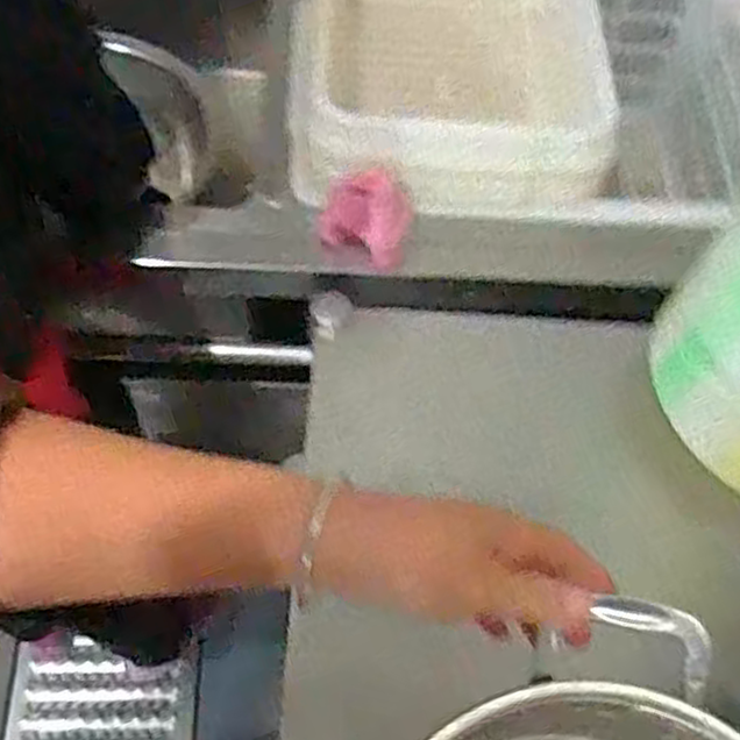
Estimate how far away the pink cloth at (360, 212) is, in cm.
80.9
